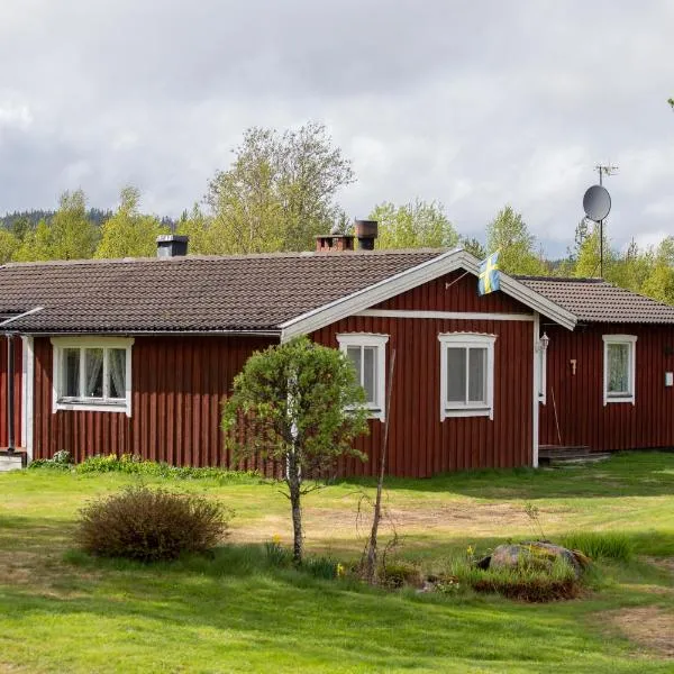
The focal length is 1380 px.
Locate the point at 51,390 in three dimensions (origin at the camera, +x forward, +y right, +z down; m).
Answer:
(23.72, -4.92, 0.92)

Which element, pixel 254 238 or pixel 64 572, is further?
pixel 254 238

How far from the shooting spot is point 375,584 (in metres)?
12.4

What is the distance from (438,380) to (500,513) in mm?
5091

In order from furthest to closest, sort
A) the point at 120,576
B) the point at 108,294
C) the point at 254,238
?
the point at 254,238 → the point at 108,294 → the point at 120,576

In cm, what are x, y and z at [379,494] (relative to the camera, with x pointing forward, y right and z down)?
(1298, 40, 148)

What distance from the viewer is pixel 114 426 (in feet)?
75.8

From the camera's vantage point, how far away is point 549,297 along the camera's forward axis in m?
28.7

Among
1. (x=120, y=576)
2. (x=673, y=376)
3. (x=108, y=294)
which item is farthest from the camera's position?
(x=673, y=376)

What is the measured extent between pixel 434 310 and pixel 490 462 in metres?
3.04

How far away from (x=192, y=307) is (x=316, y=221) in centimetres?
3538

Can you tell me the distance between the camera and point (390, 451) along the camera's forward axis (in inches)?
883

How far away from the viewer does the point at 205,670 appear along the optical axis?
8.98 metres

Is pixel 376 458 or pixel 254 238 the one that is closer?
pixel 376 458

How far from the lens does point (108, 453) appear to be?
23.1 meters

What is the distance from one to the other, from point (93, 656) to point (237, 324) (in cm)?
1207

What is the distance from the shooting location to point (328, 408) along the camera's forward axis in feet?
42.7

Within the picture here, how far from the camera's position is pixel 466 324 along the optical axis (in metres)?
23.8

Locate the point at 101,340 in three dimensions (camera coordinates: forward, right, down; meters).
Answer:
(23.14, -3.95, 0.07)

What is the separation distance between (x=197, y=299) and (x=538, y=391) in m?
6.73

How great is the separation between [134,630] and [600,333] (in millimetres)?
19587

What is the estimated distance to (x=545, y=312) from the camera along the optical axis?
2486cm

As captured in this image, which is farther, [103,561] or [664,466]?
[664,466]
